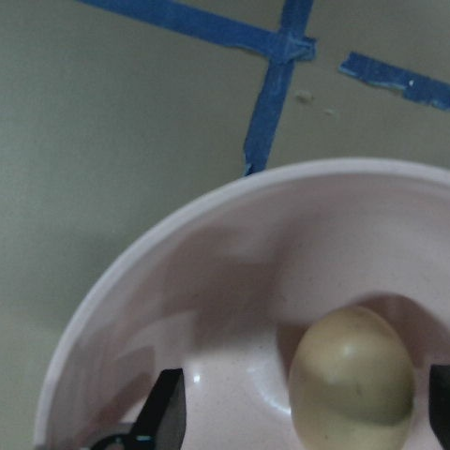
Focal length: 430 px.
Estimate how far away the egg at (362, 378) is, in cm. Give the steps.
Physical size ≈ 4.1 cm
Edges: (289, 378), (412, 378)
Size in pixels = 412 - 289 = 123 px
Distance from the camera = focal length * physical size / size in pixels = 430 * 4.1 / 123 = 14.3 cm
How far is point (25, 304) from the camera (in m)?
0.16
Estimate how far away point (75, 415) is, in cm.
11.7
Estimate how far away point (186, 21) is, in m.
0.15
